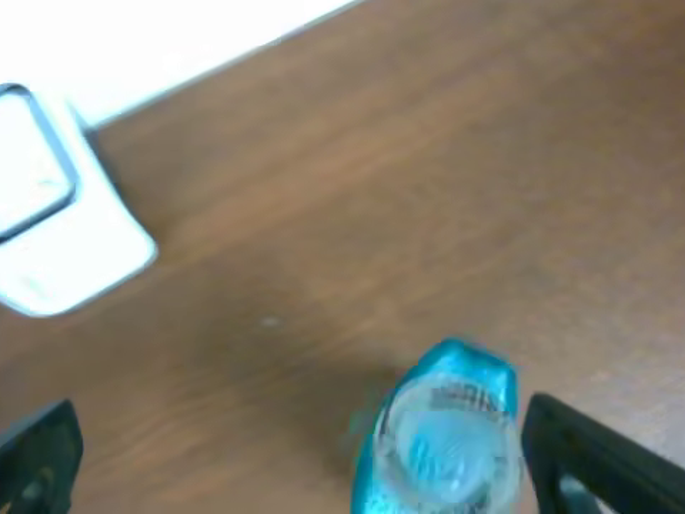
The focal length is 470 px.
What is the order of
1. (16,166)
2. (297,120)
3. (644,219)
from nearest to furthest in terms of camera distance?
1. (16,166)
2. (644,219)
3. (297,120)

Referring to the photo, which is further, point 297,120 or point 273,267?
point 297,120

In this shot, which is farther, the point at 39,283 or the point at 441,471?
the point at 39,283

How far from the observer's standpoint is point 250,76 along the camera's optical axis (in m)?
0.36

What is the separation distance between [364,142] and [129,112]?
19.2cm

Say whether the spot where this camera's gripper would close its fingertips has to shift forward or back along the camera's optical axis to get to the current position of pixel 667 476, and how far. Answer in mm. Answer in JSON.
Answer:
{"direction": "back", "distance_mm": 29}

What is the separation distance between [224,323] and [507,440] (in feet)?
0.65

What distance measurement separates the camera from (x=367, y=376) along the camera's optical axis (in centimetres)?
27.9

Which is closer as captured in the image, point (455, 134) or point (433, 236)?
point (433, 236)

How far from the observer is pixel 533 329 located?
0.932ft

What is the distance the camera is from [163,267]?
311 mm

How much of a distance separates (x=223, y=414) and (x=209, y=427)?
11mm

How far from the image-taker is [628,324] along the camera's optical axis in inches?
11.11

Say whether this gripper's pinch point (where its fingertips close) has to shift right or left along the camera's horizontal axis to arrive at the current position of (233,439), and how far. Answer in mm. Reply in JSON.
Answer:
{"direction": "left", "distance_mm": 56}

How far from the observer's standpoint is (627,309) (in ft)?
0.94

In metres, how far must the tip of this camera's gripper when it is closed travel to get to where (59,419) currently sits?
0.05

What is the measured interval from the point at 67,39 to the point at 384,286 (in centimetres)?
26.8

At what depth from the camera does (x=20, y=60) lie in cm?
29.1

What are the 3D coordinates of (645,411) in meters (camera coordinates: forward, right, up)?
(0.265, 0.165, -0.085)

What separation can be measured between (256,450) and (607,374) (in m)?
0.20

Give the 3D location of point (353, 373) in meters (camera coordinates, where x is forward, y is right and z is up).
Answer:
(0.280, 0.006, -0.070)

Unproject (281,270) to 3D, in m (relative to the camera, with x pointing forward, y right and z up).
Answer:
(0.306, -0.041, -0.009)

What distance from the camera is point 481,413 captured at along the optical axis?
5.73 inches

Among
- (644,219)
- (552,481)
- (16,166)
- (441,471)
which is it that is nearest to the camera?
(552,481)

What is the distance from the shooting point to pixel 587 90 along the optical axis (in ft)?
1.12

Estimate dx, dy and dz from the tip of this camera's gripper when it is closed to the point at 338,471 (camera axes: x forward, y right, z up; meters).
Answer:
(0.167, 0.006, -0.088)
